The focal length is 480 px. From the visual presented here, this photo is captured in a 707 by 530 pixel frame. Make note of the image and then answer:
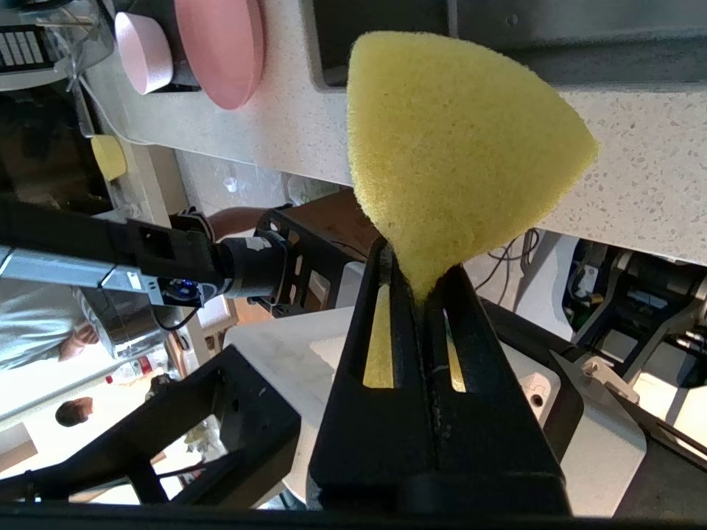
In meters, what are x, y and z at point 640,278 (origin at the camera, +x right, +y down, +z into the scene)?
(0.589, 0.028, 0.955)

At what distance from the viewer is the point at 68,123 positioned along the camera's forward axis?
1270mm

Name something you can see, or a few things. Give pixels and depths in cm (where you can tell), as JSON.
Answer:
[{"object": "pale pink bowl", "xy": [143, 52], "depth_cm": 72.0}, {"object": "yellow sponge", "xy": [452, 139]}]

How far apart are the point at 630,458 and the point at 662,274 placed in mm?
712

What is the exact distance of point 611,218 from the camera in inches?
12.10

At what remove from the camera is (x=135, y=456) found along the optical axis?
1.034 ft

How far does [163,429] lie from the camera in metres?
0.32

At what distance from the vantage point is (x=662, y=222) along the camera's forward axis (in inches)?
11.16

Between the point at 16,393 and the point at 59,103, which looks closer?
the point at 59,103

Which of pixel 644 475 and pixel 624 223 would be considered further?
pixel 644 475

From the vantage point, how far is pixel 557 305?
3.622 ft

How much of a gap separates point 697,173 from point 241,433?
0.31 metres

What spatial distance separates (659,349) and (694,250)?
94.4 centimetres

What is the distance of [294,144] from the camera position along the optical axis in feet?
1.90

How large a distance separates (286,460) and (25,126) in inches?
51.19

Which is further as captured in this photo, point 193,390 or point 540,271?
point 540,271

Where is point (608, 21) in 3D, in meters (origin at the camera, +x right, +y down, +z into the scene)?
(0.244, -0.233, 0.445)

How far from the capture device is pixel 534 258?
3.701 feet
